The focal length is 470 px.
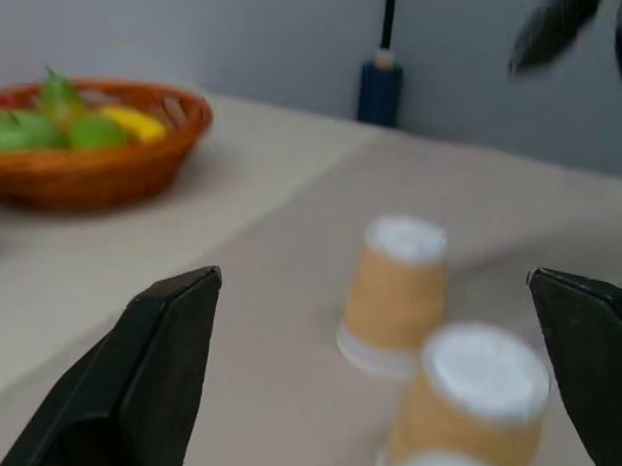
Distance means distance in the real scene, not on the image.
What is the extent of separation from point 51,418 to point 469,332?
17.2 cm

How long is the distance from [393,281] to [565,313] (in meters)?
0.177

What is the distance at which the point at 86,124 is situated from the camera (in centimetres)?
46.8

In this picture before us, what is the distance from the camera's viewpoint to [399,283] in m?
0.260

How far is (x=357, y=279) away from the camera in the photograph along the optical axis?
283mm

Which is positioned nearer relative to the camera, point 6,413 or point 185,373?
point 185,373

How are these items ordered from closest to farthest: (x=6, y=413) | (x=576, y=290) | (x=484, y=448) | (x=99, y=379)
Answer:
1. (x=99, y=379)
2. (x=576, y=290)
3. (x=484, y=448)
4. (x=6, y=413)

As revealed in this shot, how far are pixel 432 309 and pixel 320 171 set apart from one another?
34.0cm

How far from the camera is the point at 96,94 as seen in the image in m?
0.597

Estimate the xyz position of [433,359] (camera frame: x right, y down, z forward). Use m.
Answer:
(0.049, 0.051, 0.183)

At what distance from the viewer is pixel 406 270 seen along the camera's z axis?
25.6 cm

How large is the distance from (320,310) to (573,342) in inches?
10.15

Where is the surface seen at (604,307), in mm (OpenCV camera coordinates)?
(49, 12, 74)

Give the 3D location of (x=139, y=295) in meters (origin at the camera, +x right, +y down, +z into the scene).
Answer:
(-0.028, 0.010, 0.078)

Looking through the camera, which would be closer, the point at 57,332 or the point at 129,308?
the point at 129,308

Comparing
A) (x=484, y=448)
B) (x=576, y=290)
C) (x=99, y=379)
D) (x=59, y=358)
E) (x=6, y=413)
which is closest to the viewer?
(x=99, y=379)

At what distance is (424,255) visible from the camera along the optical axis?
25.7cm

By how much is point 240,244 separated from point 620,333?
36.1cm

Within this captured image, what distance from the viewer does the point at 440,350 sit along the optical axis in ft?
0.613

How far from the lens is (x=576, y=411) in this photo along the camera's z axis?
0.079 metres

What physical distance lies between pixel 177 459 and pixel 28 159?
1.223 feet

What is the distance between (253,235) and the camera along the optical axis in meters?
0.428
